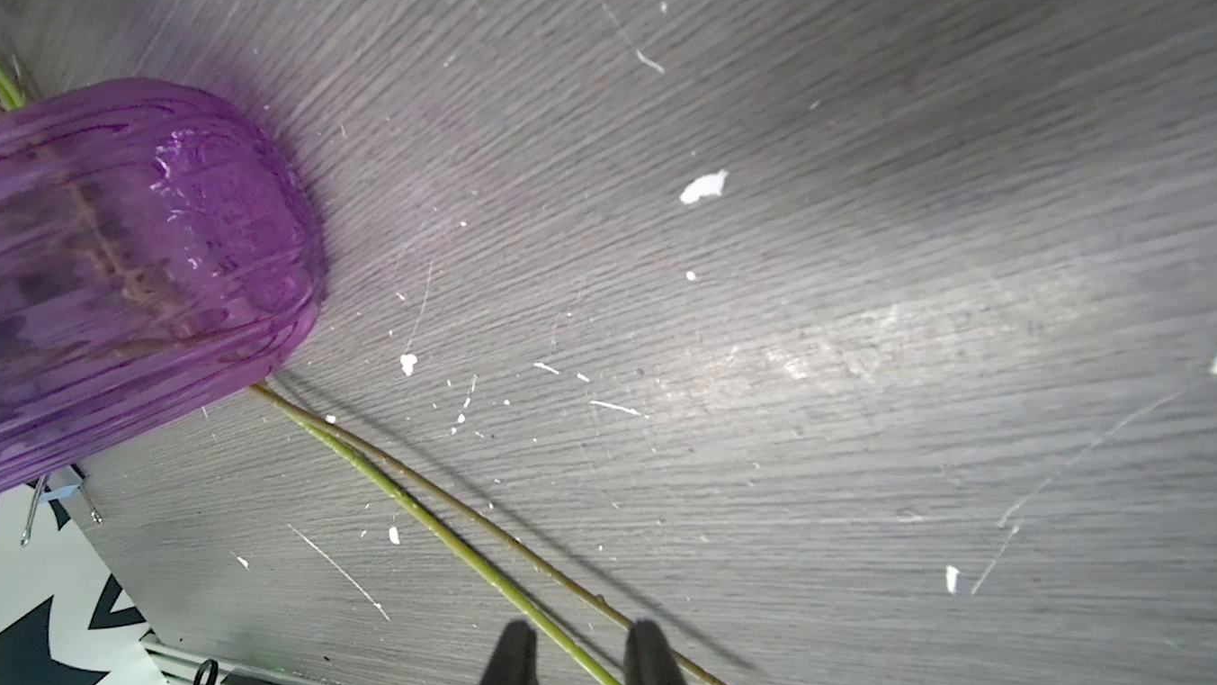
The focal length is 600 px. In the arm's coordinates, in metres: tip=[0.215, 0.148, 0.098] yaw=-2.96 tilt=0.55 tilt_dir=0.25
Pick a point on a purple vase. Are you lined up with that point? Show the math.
Purple vase: pixel (44, 278)
Spot straight below the gripper: (753, 364)
Error right in the picture ≈ -0.180 m
Error up in the picture ≈ 0.014 m
Picture right, in the arm's axes = (cos(yaw), sin(yaw)) = (cos(-2.96), sin(-2.96)) = (-0.984, -0.181)
Picture up, in the arm's axes = (-sin(yaw), cos(yaw)) = (0.181, -0.984)
Move = error right * picture right + error up * picture up = -0.180 * (-0.984, -0.181) + 0.014 * (0.181, -0.984) = (0.180, 0.019) m
Goal = tip + move = (0.215, 0.148) + (0.180, 0.019) = (0.395, 0.167) m
Length of the move = sqrt(0.180^2 + 0.019^2) = 0.181 m
Lined up (within 0.02 m)? 0.181 >= 0.02, so no
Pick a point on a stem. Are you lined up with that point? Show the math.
Stem: pixel (464, 552)
Spot straight below the gripper: (753, 364)
Error right in the picture ≈ -0.108 m
Error up in the picture ≈ -0.125 m
Picture right, in the arm's axes = (cos(yaw), sin(yaw)) = (cos(-2.96), sin(-2.96)) = (-0.984, -0.181)
Picture up, in the arm's axes = (-sin(yaw), cos(yaw)) = (0.181, -0.984)
Move = error right * picture right + error up * picture up = -0.108 * (-0.984, -0.181) + (-0.125) * (0.181, -0.984) = (0.084, 0.143) m
Goal = tip + move = (0.215, 0.148) + (0.084, 0.143) = (0.299, 0.291) m
Length of the move = sqrt(0.084^2 + 0.143^2) = 0.166 m
Lined up (within 0.02 m)? 0.166 >= 0.02, so no
